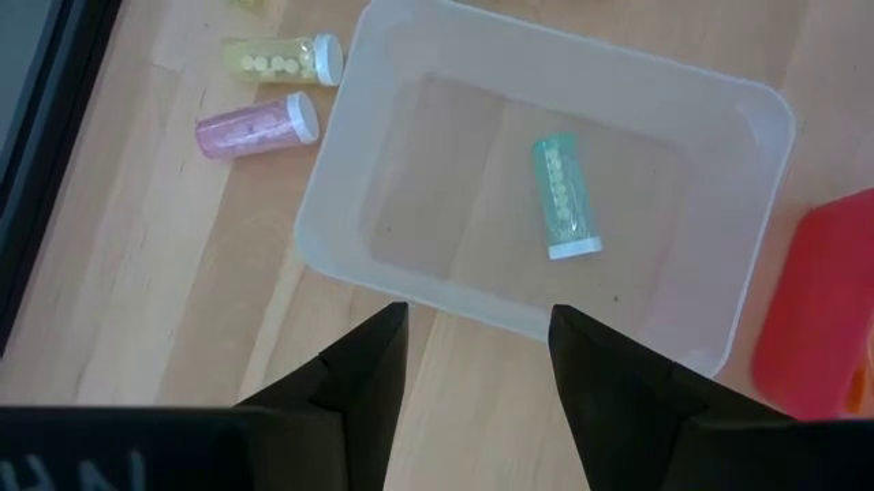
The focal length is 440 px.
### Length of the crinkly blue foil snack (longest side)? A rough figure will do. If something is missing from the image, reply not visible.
not visible

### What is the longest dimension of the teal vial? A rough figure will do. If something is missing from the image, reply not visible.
7 centimeters

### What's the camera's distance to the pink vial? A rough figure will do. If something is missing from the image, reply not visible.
24 centimeters

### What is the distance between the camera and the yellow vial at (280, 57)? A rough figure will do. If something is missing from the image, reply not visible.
25 centimeters

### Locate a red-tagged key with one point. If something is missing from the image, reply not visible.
not visible

